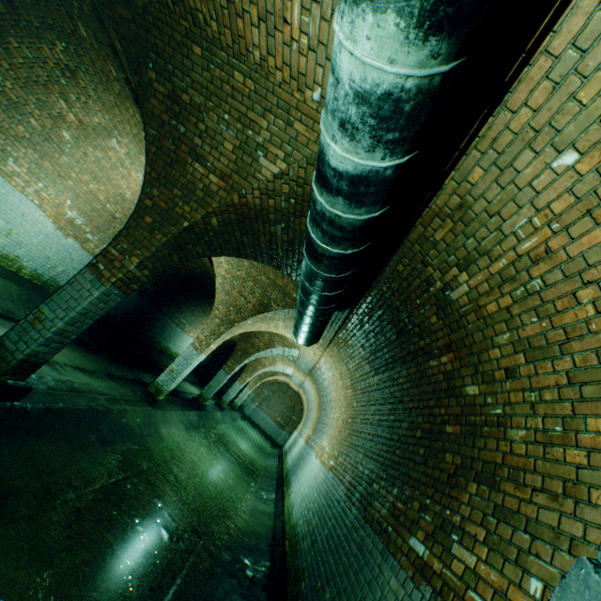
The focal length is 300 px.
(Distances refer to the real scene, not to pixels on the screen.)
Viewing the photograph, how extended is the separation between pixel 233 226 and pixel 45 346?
114 inches

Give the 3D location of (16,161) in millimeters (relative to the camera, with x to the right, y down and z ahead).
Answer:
(-6200, -3023, 6559)

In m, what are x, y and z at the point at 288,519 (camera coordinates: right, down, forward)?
(-0.29, 5.36, 7.35)

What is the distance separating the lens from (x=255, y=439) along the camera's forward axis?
72.7 feet

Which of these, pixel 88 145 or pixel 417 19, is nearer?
pixel 417 19

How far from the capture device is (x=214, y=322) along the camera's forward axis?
352 inches

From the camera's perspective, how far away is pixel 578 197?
5.78 ft

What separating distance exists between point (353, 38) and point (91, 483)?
5810mm

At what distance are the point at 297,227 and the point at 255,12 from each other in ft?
7.80

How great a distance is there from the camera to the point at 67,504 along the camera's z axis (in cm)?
385

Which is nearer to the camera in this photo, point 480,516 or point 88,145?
point 480,516

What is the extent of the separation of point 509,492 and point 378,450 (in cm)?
303

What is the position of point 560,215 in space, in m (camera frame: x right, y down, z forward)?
(1.63, -0.53, 1.89)

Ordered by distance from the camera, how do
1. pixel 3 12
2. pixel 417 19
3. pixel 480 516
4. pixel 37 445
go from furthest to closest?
pixel 3 12 → pixel 37 445 → pixel 480 516 → pixel 417 19

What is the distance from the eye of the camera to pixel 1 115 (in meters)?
5.84

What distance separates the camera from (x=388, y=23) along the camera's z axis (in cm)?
114

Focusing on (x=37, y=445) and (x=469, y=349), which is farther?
(x=37, y=445)

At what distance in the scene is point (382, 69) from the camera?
1270mm

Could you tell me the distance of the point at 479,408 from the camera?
276 centimetres

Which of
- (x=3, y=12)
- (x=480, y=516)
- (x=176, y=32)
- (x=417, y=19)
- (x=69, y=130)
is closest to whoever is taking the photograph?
(x=417, y=19)

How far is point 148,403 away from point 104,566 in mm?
4938

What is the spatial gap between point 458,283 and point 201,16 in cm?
365

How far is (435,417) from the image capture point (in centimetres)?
352
